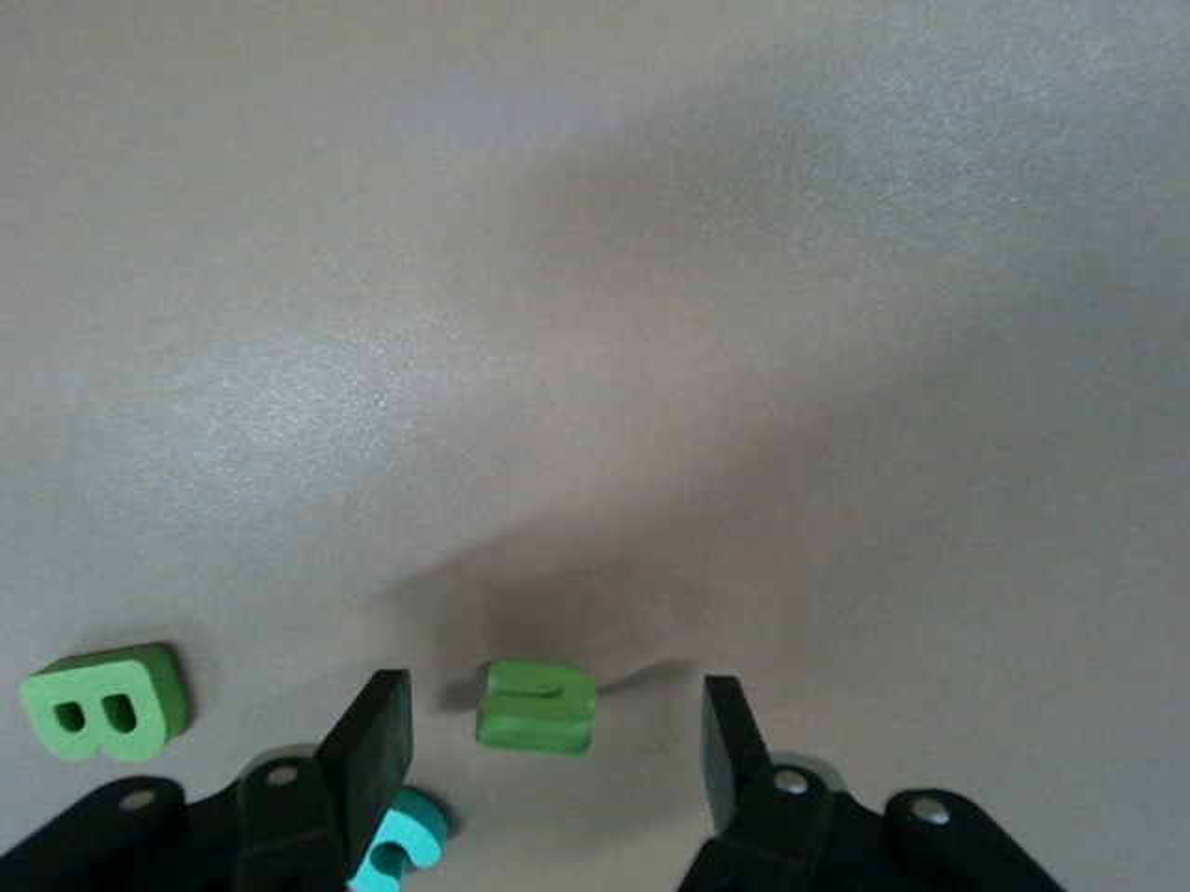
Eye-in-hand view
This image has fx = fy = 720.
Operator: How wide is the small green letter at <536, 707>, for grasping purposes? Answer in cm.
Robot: 2.5 cm
